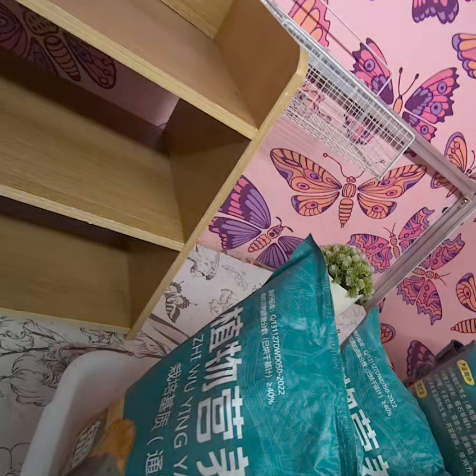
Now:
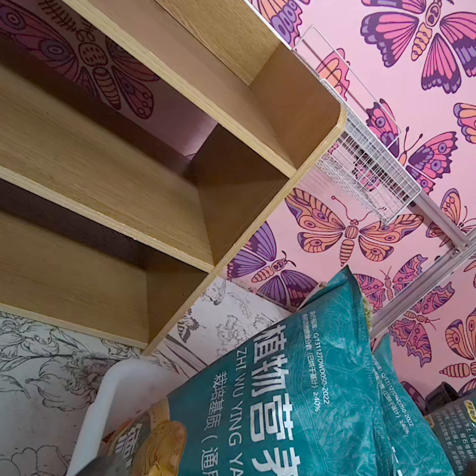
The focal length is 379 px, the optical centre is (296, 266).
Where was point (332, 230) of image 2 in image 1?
[328, 190]
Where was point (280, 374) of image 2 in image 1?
[232, 364]
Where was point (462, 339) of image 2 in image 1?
[474, 293]
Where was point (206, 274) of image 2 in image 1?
[177, 252]
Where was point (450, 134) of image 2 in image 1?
[450, 71]
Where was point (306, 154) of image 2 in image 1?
[265, 112]
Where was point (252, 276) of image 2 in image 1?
[248, 246]
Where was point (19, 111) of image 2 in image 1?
out of view
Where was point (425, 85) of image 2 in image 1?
[417, 17]
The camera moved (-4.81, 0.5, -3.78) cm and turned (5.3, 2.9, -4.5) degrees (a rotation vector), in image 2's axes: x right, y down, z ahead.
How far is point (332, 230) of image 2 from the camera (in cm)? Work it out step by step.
Match in image 1: (328, 190)
Lens distortion: small, but non-square pixels can throw off triangulation
Estimated depth ≈ 87.0 cm
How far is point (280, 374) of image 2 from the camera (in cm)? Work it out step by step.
Match in image 1: (232, 364)
Lens distortion: small, but non-square pixels can throw off triangulation
Estimated depth ≈ 27.9 cm
